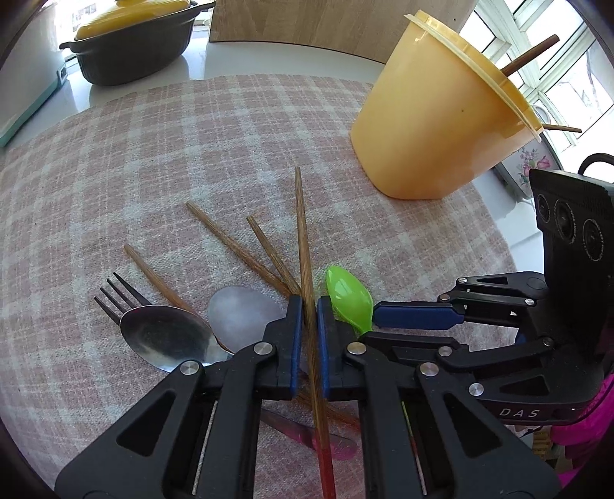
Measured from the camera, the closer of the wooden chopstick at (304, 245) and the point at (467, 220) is the wooden chopstick at (304, 245).
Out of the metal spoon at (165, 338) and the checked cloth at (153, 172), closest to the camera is the metal spoon.
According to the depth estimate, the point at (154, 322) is 93 mm from the camera.
